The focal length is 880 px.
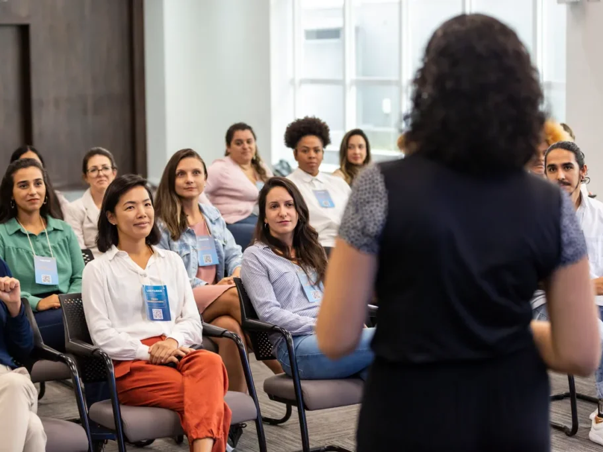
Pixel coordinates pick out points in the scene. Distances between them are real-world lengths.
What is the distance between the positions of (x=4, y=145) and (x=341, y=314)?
329 inches

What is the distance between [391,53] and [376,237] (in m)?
8.06

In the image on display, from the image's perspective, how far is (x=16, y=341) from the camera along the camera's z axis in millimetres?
3130

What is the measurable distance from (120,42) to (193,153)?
18.3ft

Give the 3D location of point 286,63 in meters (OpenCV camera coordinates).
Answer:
(-0.17, -1.90, 10.30)

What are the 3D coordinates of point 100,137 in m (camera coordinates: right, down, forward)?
(-2.21, -0.98, 9.76)

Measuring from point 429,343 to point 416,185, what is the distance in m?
0.24

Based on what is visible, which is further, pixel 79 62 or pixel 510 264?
pixel 79 62

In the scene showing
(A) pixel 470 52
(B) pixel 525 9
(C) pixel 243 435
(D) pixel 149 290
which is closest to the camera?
(A) pixel 470 52

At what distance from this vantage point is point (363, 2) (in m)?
9.41

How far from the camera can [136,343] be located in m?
3.25

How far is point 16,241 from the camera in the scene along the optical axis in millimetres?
4079

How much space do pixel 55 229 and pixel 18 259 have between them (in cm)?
24

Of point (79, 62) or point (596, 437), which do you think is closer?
point (596, 437)

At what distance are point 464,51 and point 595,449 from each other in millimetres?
2856

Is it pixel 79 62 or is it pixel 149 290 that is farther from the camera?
pixel 79 62

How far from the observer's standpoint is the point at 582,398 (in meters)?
4.37

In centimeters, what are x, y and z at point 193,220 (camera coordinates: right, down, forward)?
(-56, -3, 458)

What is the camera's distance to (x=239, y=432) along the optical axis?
3.72 metres

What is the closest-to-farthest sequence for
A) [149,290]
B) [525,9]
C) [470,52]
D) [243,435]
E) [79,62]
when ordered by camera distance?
[470,52] → [149,290] → [243,435] → [525,9] → [79,62]

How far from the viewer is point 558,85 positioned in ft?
23.8

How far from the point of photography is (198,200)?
543 cm

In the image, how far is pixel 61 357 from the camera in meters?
3.07
